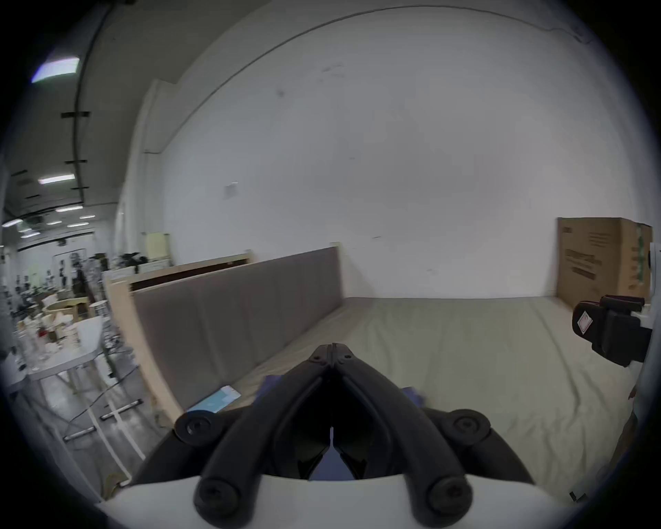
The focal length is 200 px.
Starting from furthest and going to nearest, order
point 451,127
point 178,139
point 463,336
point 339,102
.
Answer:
point 178,139
point 339,102
point 451,127
point 463,336

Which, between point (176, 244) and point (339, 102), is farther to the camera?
point (176, 244)

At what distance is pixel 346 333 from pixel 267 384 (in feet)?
1.324

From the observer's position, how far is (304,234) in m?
1.404

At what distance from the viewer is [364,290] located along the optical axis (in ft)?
4.212

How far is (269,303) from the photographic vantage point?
2.236ft

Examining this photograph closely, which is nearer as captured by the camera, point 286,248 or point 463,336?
point 463,336

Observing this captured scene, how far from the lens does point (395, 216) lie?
3.634ft

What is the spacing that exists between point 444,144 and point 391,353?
113.9cm

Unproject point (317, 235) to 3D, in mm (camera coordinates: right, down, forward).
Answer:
(-95, -213, 1361)

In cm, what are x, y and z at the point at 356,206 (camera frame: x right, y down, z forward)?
(16.1, -37.2, 120.2)

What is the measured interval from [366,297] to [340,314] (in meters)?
0.297

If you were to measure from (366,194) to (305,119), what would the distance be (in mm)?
793

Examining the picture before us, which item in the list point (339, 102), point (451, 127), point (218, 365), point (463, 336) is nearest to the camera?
point (218, 365)

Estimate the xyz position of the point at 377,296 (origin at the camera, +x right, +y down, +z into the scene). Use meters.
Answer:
(0.309, 0.206, 1.254)

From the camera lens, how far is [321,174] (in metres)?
1.257

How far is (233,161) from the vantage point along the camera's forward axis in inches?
63.19

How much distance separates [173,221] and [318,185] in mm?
2754

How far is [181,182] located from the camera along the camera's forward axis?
2.191 m

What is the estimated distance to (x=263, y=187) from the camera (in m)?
1.496

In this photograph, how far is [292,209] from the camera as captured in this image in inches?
55.50

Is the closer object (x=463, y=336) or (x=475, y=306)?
(x=463, y=336)

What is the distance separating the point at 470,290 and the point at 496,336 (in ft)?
1.607
